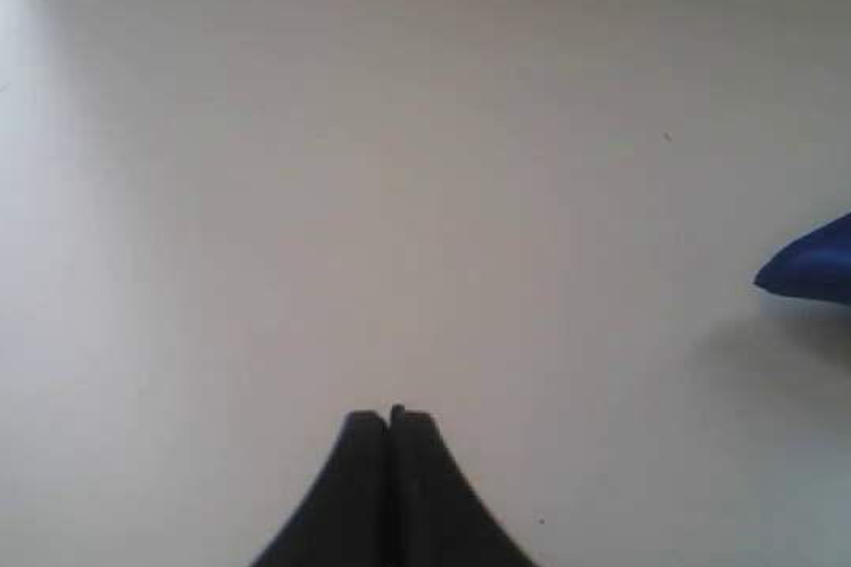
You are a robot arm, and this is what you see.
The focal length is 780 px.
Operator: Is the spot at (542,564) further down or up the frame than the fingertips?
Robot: down
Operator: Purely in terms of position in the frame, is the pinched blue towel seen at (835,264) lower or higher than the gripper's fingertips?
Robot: higher
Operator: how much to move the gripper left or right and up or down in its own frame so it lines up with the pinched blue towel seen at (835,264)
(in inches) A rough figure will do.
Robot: right by 6 inches and down by 1 inch
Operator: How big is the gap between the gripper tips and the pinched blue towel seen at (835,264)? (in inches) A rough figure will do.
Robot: 9 inches
